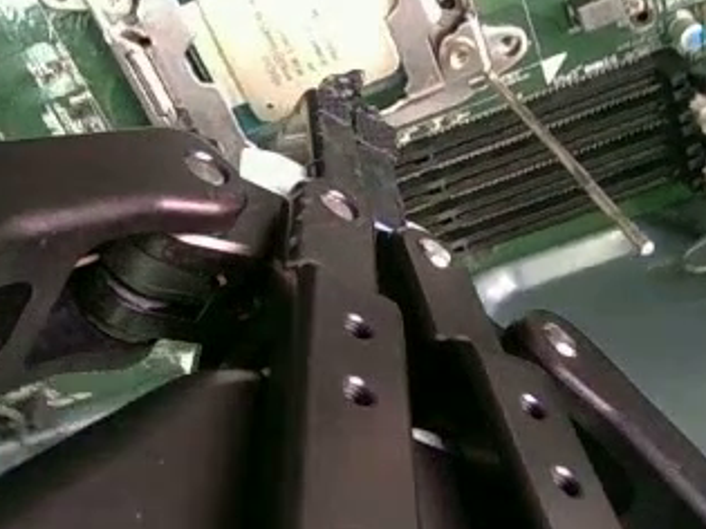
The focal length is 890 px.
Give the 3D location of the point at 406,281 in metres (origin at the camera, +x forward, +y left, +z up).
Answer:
(0.122, -0.007, -0.002)

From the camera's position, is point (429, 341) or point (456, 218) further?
point (456, 218)

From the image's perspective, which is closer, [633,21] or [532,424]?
[532,424]

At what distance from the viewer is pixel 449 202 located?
0.241 meters

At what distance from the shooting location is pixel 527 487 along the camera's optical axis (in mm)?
87

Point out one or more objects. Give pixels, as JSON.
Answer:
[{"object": "thin lever rod", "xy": [568, 166]}]

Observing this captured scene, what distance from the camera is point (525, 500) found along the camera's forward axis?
0.281 ft

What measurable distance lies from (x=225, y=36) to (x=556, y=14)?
0.080 meters

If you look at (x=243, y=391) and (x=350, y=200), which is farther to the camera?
(x=350, y=200)

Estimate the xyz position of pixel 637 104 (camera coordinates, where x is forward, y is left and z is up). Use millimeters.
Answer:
(229, -71, 41)

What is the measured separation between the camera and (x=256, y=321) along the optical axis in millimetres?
110

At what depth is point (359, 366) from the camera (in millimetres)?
91

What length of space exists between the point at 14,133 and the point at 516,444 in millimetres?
173

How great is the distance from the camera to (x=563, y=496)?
0.088 m

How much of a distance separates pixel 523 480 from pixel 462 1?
0.145 m

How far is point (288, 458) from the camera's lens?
0.248ft

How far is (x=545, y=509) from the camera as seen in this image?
8.4 centimetres

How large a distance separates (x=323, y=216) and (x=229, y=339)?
2.1 centimetres
